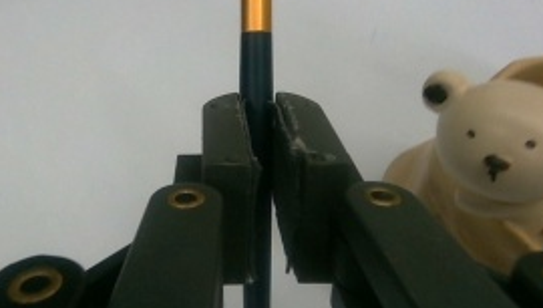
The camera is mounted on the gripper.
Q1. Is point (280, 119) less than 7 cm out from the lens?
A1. no

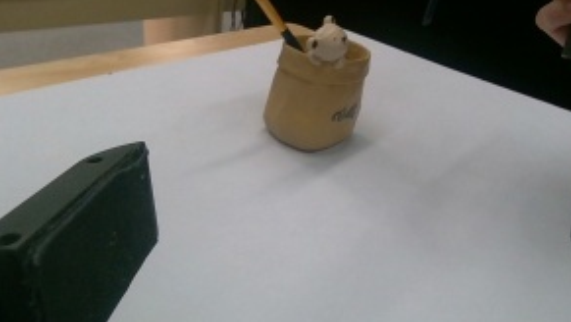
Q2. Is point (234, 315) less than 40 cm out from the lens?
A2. yes

